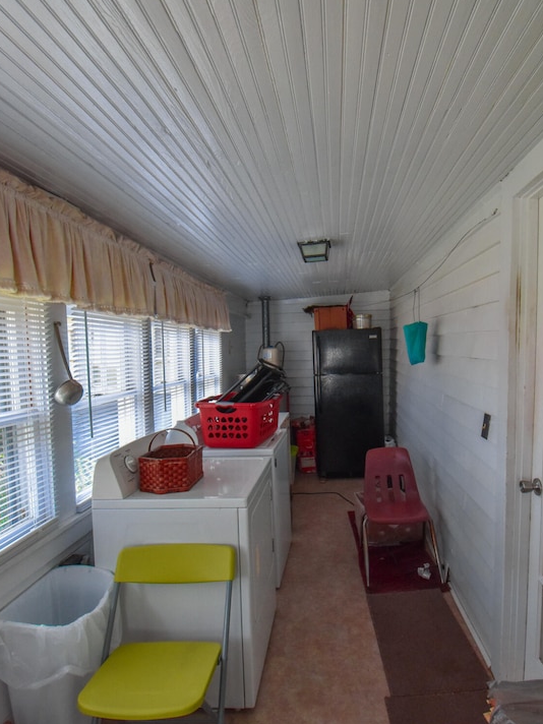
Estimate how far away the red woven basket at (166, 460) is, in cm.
173.7
